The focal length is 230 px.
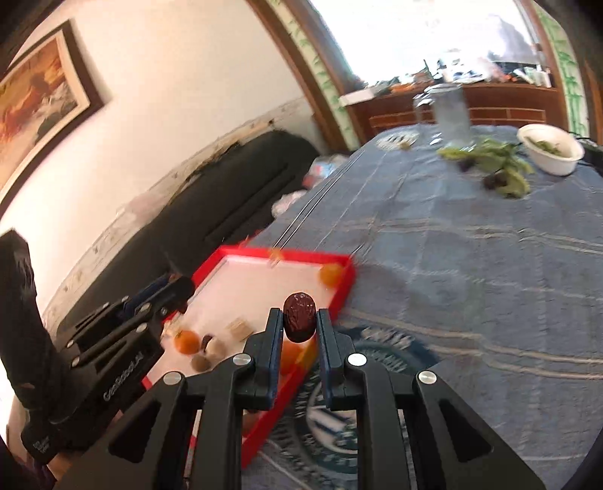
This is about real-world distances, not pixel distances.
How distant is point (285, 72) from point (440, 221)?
5.402 feet

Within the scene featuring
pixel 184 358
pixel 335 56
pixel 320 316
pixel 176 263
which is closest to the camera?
pixel 320 316

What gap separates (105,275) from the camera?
2.583 feet

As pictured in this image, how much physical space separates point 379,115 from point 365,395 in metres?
1.303

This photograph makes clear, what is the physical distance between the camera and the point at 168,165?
1031 millimetres

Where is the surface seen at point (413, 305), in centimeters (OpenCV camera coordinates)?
(11.2, 4.9, 20.3)

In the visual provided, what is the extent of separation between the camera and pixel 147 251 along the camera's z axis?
856 millimetres

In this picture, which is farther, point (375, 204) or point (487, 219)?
point (375, 204)

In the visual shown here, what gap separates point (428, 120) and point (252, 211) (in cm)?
97.0

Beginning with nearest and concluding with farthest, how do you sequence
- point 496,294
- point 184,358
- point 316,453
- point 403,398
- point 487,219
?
point 403,398 → point 316,453 → point 496,294 → point 487,219 → point 184,358

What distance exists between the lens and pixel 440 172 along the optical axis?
34.7 centimetres

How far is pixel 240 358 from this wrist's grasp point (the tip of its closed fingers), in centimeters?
5.7

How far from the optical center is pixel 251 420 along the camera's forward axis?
0.516 feet

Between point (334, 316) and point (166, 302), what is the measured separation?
0.535 feet

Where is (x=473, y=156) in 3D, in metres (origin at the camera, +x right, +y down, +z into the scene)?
(0.325, -0.182, 0.313)

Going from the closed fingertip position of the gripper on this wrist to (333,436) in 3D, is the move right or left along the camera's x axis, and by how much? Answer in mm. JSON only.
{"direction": "right", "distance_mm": 27}

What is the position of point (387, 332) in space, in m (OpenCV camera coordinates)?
(0.082, 0.072, 0.197)

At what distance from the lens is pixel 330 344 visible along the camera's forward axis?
89 millimetres

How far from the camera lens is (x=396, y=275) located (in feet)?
0.787

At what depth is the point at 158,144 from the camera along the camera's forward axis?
96.5 cm

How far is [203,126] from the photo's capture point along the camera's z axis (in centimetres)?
110.0

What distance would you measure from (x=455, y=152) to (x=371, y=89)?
0.836 meters

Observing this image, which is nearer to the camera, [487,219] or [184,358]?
[487,219]

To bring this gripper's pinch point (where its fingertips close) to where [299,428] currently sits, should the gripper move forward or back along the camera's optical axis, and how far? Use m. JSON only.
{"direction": "forward", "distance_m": 0.029}

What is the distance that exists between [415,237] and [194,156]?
122.7 cm

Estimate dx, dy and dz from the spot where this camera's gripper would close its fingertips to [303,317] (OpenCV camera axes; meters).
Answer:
(0.001, -0.005, -0.015)

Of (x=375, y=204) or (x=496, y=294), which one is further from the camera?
(x=375, y=204)
